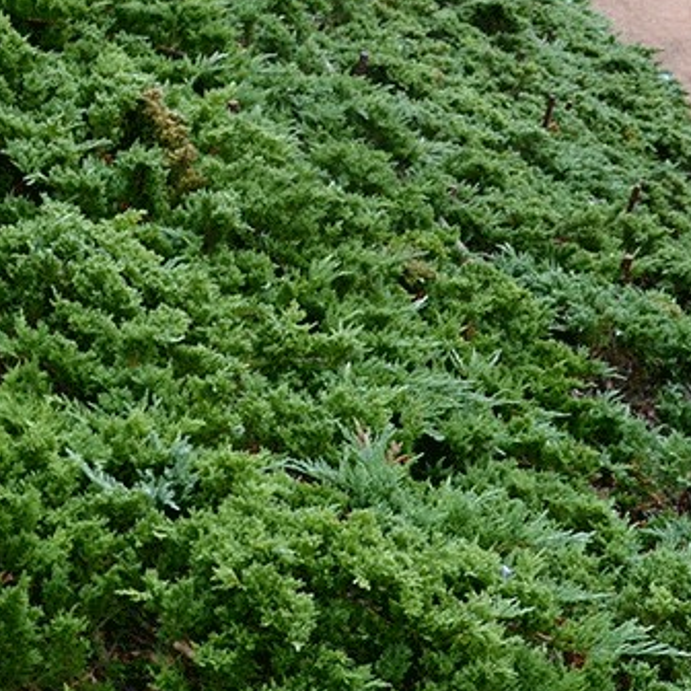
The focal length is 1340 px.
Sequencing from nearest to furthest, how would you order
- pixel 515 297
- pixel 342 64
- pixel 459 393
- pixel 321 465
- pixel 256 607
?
pixel 256 607
pixel 321 465
pixel 459 393
pixel 515 297
pixel 342 64

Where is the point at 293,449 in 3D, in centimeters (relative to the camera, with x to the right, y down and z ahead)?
(-17, 35, 451)

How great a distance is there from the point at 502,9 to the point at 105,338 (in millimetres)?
6503

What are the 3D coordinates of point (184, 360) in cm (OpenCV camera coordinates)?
(-55, 6, 469)

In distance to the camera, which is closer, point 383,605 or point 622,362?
point 383,605

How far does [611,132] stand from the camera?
9274 mm

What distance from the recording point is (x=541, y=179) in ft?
25.2

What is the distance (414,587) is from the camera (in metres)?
3.88

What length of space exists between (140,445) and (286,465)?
522 millimetres

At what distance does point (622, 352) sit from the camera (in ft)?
21.2

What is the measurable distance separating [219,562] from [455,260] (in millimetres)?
2979

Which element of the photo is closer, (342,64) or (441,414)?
(441,414)

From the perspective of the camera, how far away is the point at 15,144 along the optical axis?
5273 mm

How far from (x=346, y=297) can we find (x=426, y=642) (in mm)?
1998

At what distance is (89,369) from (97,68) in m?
1.85

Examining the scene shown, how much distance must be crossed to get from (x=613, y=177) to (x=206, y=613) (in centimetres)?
528

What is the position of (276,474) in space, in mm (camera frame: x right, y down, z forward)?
(-215, 407, 4229)

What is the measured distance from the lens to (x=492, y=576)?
4193 millimetres

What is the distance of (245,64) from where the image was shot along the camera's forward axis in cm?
668

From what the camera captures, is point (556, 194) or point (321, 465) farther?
point (556, 194)

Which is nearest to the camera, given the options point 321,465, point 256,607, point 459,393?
point 256,607

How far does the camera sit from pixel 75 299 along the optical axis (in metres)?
4.77

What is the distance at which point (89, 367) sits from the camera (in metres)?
4.48
